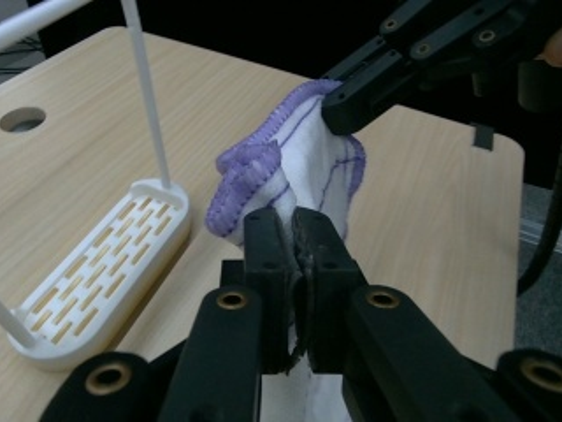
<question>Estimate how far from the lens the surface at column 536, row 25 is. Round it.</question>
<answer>Approx. 15 cm.</answer>
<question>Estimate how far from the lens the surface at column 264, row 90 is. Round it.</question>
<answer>Approx. 48 cm.</answer>
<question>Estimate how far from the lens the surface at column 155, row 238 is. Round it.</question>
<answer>Approx. 30 cm.</answer>
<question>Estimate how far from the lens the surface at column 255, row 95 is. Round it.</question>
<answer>Approx. 47 cm.</answer>
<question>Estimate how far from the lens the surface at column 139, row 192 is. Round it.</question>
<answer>Approx. 32 cm.</answer>
